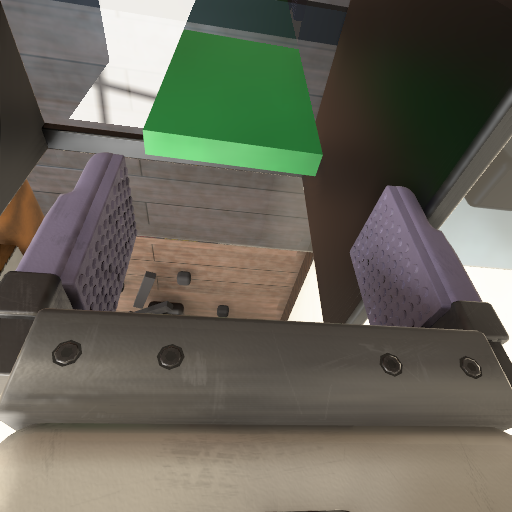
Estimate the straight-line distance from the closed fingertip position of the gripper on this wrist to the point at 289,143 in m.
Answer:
0.04

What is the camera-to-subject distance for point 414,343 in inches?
2.81

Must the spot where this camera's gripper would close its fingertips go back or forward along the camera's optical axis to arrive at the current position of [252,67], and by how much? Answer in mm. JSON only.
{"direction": "forward", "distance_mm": 74}

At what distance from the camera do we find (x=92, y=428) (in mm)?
54

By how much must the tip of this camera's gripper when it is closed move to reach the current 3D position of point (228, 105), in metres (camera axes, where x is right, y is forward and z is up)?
(-0.013, 0.039, 0.058)

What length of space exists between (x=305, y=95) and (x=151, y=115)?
0.09 meters

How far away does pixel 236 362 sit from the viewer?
0.06 metres

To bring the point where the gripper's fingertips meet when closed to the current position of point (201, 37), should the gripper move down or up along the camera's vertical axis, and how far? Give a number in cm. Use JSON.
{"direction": "up", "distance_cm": 12.7}

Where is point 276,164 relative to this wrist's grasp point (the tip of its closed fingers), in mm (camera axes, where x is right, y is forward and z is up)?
(10, 27, 25)

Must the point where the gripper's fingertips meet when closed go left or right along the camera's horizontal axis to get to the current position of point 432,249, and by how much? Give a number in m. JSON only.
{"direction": "right", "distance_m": 0.054}

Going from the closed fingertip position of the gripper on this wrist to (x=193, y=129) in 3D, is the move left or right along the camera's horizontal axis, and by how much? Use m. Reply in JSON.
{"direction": "left", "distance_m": 0.027}

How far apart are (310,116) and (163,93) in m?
0.07

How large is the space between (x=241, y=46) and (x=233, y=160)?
117mm

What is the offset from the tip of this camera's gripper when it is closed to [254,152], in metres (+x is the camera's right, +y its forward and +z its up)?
(0.000, 0.022, 0.029)

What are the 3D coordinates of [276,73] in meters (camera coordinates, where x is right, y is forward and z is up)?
(0.012, 0.204, 0.111)

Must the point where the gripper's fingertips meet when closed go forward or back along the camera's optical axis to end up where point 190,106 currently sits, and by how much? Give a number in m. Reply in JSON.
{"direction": "forward", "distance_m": 0.033}

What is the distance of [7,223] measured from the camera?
292mm

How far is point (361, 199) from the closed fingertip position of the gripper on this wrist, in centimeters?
6.7

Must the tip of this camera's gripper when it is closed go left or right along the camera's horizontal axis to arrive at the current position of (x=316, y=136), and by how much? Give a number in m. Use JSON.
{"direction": "right", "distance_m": 0.030}

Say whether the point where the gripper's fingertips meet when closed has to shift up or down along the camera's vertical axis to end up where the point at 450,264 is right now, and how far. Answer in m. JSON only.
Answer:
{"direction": "down", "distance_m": 0.020}
